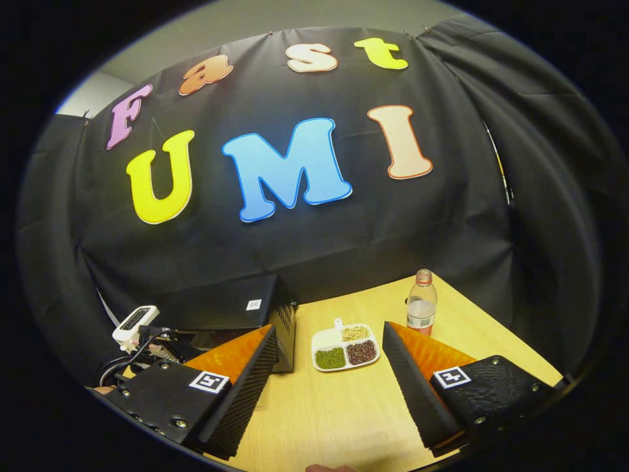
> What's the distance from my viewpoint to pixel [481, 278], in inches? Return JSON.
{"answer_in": 24.4}
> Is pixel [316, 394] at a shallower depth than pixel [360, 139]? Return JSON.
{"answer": true}
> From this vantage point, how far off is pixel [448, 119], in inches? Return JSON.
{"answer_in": 20.4}
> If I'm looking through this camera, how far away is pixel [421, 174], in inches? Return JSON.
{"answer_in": 22.4}
